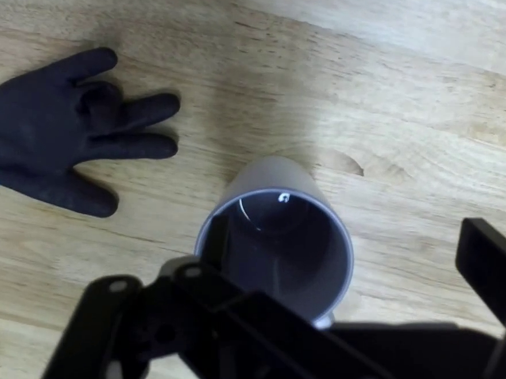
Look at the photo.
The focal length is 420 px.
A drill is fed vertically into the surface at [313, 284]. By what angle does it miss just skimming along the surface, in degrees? 2
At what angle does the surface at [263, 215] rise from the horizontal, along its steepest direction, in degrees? 2
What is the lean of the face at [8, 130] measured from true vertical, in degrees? 84
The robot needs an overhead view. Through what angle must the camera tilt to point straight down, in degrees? 16
